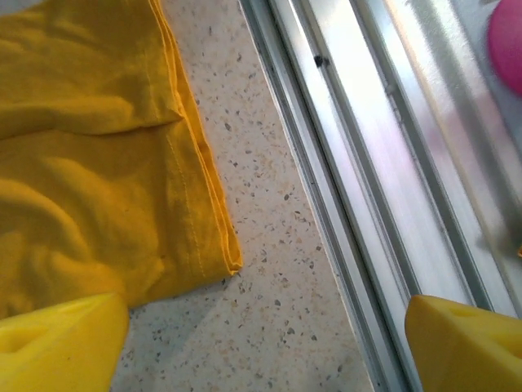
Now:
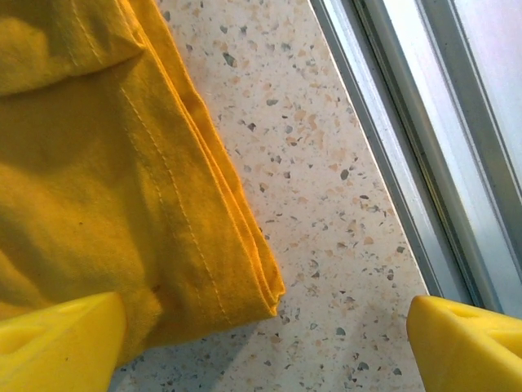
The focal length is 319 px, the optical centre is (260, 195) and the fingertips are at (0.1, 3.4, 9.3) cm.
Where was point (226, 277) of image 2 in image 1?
[206, 246]
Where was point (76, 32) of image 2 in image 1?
[149, 105]
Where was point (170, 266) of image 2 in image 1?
[174, 240]
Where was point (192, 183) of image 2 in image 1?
[195, 190]
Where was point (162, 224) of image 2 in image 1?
[174, 214]
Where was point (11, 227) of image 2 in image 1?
[85, 207]
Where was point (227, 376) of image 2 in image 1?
[198, 330]
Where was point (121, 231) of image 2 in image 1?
[149, 218]
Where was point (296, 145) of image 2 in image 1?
[259, 177]
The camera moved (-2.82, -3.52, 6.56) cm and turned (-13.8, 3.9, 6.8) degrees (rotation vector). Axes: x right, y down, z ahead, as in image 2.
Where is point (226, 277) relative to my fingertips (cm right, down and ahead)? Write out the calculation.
Same point in image 1: (206, 246)
Lens distortion: small
Corrected for the turn = (206, 246) rotated by (13.8, -3.9, -6.8) degrees = (186, 176)
Disparity in y = 176 - 277 = -101 px
Pixels from centre = 176 - 195 = -19 px
Depth = (focal length × move down - pixels from centre × move ahead) / disparity = (319 × (-3.52) - (-19) × 6.56) / (-101) = (-1122.88 - (-124.64)) / (-101) = -998.24 / (-101) = 9.9 cm
Right of the camera = (x - centre x) × depth / focal length = (226 - 260) × 9.9 / 319 = -1.1 cm
Down from the camera = (y - centre y) × depth / focal length = (277 - 195) × 9.9 / 319 = 2.5 cm
Offset = (right, down, depth) - fingertips = (-1.1, 2.5, 9.9) - (0.1, 3.4, 9.3) = (-1.2, -0.9, 0.6) cm
Is that point where the fingertips would close? maybe
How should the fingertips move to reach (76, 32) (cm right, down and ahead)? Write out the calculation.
Same point in image 1: (149, 105)
Lens distortion: small
Corrected for the turn = (149, 105) rotated by (13.8, -3.9, -6.8) degrees = (95, 28)
Disparity in x = 95 - 76 = 19 px
Pixels from centre = 95 - 260 = -165 px
Depth = (focal length × move right - pixels from centre × move ahead) / disparity = (319 × (-2.82) - (-165) × 6.56) / 19 = (-899.58 - (-1082.4)) / 19 = 182.82 / 19 = 9.6 cm
Right of the camera ≈ -5.7 cm
Down from the camera ≈ -5.0 cm
Offset = (right, down, depth) - fingertips = (-5.7, -5.0, 9.6) - (0.1, 3.4, 9.3) = (-5.8, -8.4, 0.3) cm
Is that point where the fingertips would close? no
